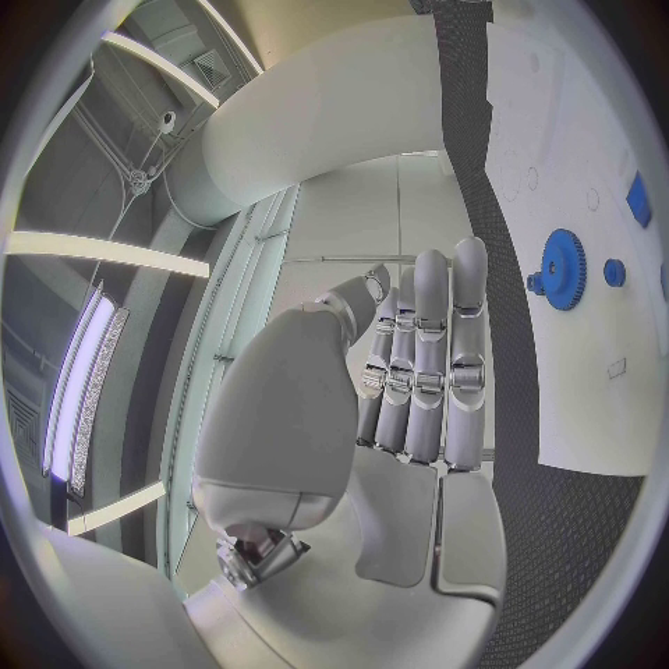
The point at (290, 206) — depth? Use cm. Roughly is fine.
160 cm

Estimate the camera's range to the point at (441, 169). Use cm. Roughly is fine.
115 cm

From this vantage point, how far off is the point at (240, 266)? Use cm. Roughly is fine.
157 cm

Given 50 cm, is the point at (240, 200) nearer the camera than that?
no

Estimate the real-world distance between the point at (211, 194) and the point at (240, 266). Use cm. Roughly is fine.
59 cm

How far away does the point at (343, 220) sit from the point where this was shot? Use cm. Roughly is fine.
124 cm

